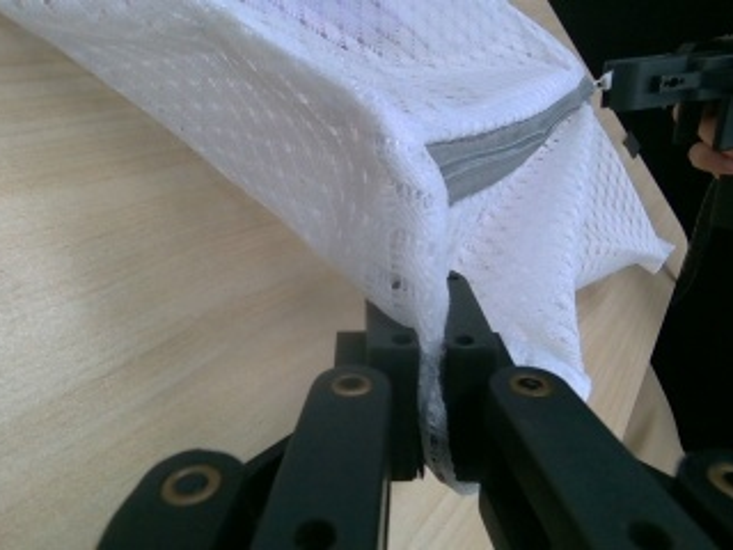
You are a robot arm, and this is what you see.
Query: Given the point at (683, 99) and the point at (53, 44), return the one closer to the camera.
Result: The point at (53, 44) is nearer.
Query: Given the point at (406, 358) and the point at (79, 218), return the one closer to the camera.
Result: The point at (406, 358) is nearer.
Query: Given the point at (544, 413) and the point at (172, 88), return the one closer to the camera.
Result: The point at (544, 413) is nearer.
